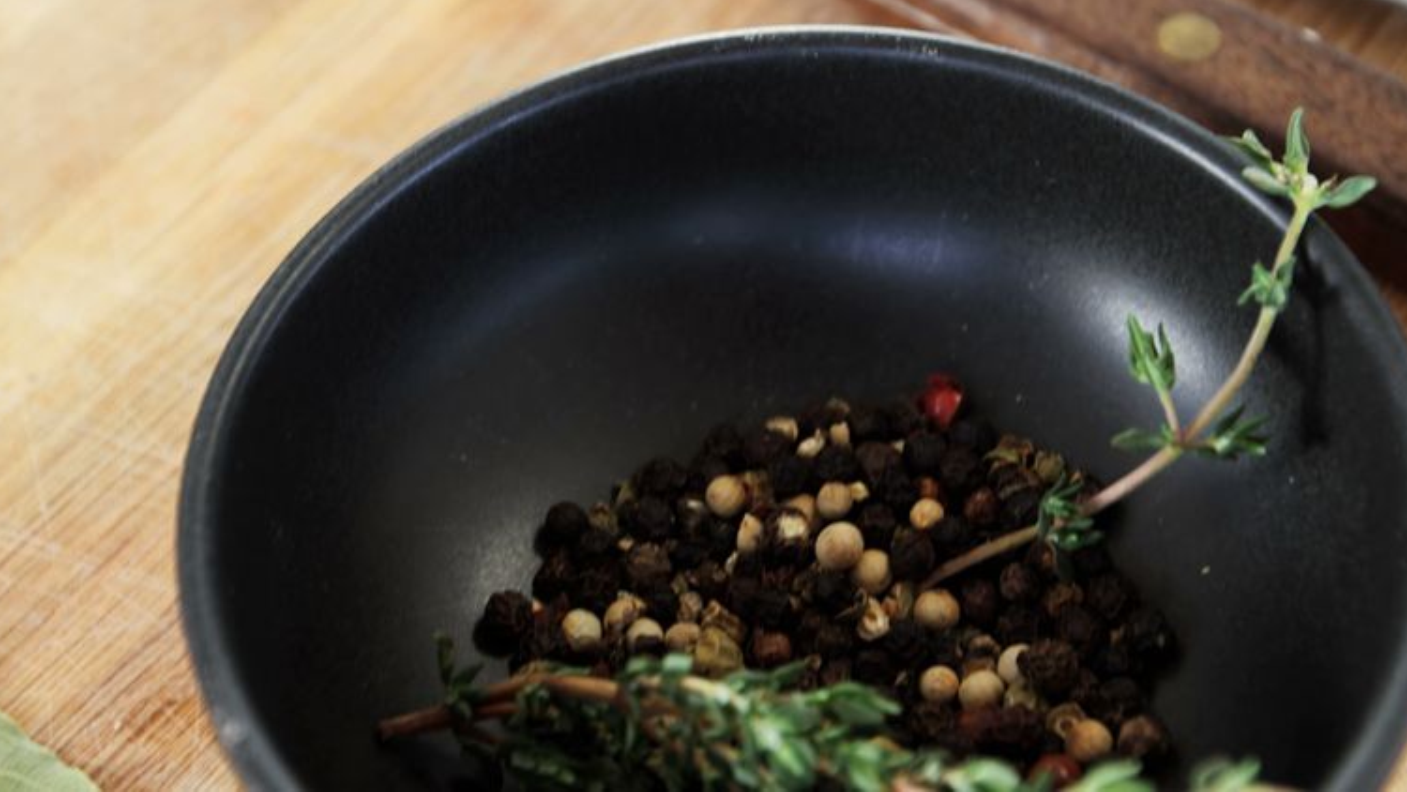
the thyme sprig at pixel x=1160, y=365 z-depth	37 cm.
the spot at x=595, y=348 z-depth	43 cm.
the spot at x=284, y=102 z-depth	48 cm.
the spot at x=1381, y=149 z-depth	44 cm.
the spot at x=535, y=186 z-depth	42 cm.
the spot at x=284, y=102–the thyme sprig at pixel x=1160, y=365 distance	15 cm.
